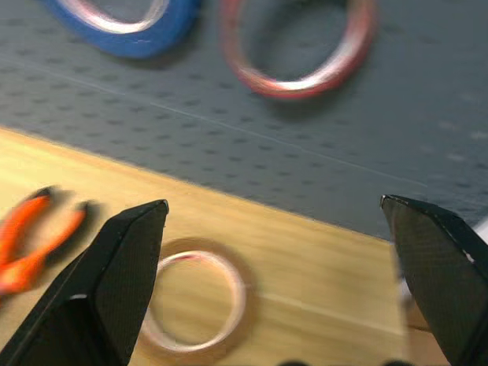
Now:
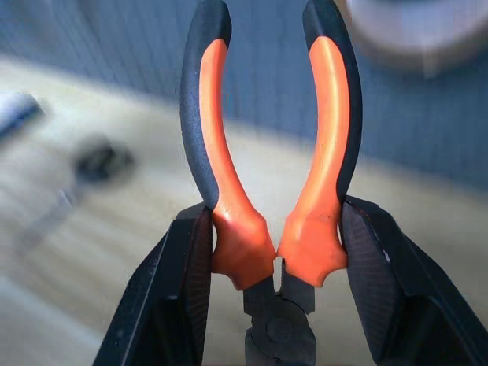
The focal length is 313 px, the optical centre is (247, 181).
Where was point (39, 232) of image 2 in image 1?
out of view
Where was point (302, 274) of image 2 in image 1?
moved
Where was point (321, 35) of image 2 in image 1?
moved
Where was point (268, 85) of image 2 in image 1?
out of view
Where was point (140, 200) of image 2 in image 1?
out of view
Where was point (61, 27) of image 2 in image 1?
out of view
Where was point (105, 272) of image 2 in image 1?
out of view
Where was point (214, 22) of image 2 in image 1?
moved
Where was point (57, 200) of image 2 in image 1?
out of view
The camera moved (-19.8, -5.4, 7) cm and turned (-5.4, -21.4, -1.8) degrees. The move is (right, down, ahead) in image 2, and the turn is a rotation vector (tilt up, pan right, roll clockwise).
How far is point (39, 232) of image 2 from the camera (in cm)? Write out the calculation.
Match in image 1: out of view, so can't triangulate
Estimated depth ≈ 28.7 cm
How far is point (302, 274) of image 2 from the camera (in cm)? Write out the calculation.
Match in image 1: it moved, so can't triangulate
Estimated depth ≈ 8.8 cm
